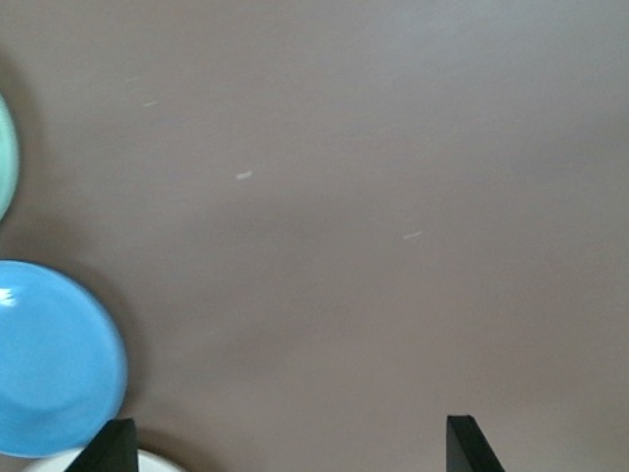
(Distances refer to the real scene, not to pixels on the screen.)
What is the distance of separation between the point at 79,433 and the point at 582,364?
1.595 ft

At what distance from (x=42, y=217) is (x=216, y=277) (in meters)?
0.17

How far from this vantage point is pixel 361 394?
513 mm

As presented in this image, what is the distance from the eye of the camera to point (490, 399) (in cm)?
50.5

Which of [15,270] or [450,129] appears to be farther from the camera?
[15,270]

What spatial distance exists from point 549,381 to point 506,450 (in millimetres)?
84

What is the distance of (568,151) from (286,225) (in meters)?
0.26

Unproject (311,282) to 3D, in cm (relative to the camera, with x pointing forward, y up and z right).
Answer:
(49.0, -4.4, -0.3)

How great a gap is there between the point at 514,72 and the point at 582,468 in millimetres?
393

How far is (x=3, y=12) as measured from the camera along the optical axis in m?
0.45

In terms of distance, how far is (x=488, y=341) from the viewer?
1.614 feet

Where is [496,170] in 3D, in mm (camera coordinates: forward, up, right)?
(455, 58, 160)

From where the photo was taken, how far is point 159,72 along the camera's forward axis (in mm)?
454

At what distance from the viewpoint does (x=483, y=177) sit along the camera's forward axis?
457 mm

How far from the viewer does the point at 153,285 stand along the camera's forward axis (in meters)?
0.50

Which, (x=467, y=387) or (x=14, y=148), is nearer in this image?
(x=14, y=148)

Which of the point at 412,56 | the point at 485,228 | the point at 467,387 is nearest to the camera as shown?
the point at 412,56

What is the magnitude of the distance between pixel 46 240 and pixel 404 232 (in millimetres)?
333

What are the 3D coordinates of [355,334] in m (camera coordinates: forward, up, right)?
(0.499, -0.093, 0.040)

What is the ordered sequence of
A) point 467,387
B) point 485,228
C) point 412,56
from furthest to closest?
point 467,387 → point 485,228 → point 412,56

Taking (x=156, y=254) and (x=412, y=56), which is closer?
(x=412, y=56)

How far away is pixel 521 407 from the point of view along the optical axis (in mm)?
505

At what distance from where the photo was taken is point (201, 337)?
509 mm
